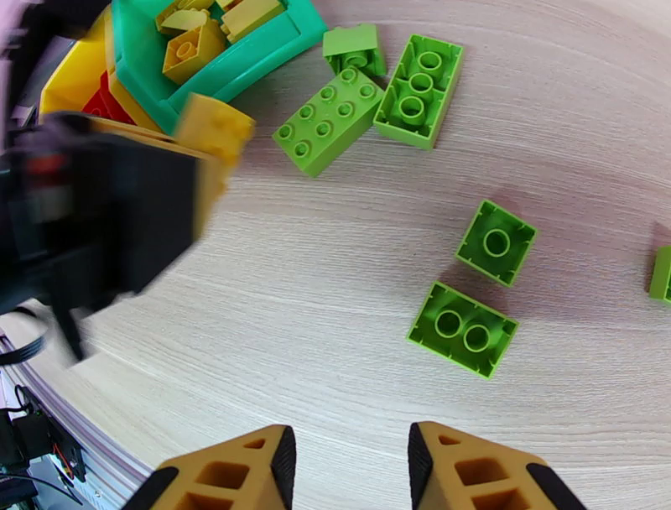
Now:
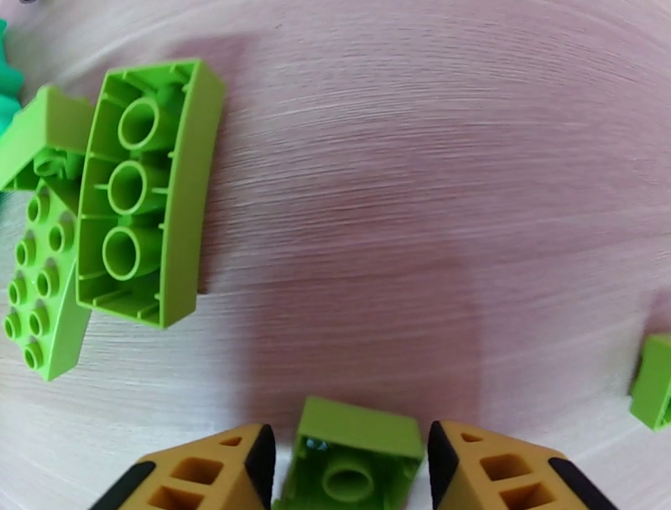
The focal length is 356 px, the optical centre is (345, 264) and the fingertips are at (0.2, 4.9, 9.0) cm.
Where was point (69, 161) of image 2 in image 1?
[372, 63]
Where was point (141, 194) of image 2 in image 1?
[428, 88]
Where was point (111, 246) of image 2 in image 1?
[405, 103]
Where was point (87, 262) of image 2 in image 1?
[386, 106]
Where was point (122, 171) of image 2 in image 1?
[419, 76]
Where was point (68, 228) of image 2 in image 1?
[374, 90]
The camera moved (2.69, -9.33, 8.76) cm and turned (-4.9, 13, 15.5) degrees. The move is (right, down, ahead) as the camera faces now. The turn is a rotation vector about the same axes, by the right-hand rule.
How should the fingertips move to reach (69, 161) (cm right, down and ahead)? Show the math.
Same point in image 1: (372, 63)
Lens distortion: too large to triangulate
Estimated depth ≈ 7.7 cm
Right of the camera ≈ -8.4 cm
Down from the camera ≈ -3.1 cm
From the fingertips = (right, down, depth) − fingertips = (-8.4, -3.1, 7.7) − (0.2, 4.9, 9.0) = (-8.6, -8.0, -1.3) cm
Between the fingers? no
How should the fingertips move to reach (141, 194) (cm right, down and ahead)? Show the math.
Same point in image 1: (428, 88)
Lens distortion: too large to triangulate
Estimated depth ≈ 7.0 cm
Right of the camera ≈ -4.7 cm
Down from the camera ≈ -1.6 cm
From the fingertips = (right, down, depth) − fingertips = (-4.7, -1.6, 7.0) − (0.2, 4.9, 9.0) = (-4.9, -6.5, -2.0) cm
Between the fingers? no
